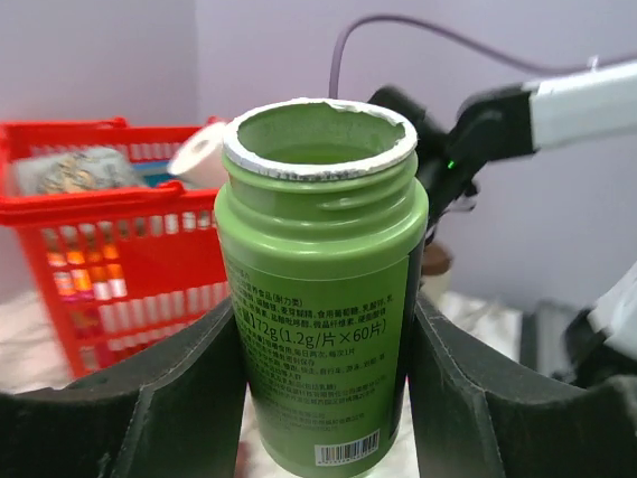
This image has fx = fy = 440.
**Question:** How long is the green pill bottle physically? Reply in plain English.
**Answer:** 4.1 inches or so.

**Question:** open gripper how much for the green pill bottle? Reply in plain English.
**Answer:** I'd put it at 1.8 inches.

